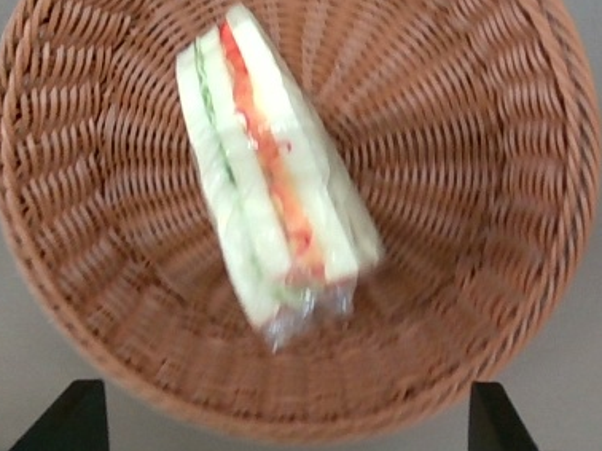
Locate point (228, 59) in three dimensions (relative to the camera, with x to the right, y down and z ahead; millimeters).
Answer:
(-33, -76, 281)

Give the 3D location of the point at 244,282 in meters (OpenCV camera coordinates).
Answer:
(-0.021, 0.021, 0.236)

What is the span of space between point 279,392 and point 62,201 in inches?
6.14

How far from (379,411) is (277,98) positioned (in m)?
0.176

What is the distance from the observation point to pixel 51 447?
12.5 centimetres

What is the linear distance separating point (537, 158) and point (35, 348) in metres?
0.318

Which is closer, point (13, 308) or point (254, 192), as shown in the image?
point (254, 192)

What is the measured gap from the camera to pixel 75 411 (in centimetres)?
13.6

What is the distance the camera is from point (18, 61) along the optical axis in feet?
0.939

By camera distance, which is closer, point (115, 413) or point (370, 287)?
point (370, 287)

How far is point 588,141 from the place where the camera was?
272 mm

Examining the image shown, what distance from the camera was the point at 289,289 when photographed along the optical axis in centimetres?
23.1

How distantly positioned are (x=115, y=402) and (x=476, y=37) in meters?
0.309

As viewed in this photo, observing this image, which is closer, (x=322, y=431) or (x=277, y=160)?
(x=277, y=160)

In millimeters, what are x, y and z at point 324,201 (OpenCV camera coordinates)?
(9, -9, 238)

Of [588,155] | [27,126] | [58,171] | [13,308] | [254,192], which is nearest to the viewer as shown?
[254,192]

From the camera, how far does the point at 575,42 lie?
0.851 feet

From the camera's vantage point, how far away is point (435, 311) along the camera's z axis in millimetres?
343

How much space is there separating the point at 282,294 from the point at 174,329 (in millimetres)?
147

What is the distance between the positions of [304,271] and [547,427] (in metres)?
0.244

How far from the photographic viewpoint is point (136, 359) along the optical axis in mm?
341

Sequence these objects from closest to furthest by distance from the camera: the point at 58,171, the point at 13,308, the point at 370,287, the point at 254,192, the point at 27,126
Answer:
the point at 254,192 < the point at 27,126 < the point at 58,171 < the point at 370,287 < the point at 13,308

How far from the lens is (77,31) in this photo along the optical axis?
0.300 m
